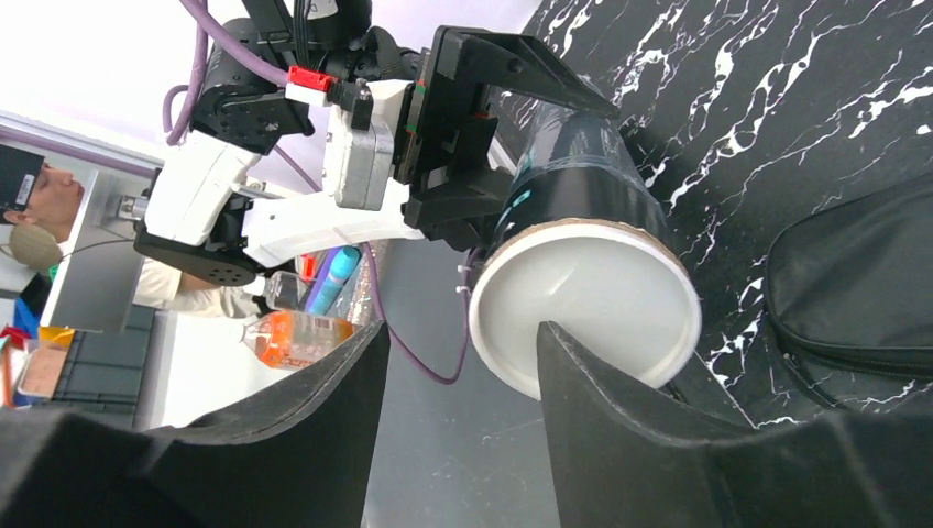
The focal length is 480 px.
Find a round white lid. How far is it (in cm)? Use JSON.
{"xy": [584, 275], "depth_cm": 13.7}
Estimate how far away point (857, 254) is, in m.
0.28
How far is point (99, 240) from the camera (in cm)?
81.8
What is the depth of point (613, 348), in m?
0.15
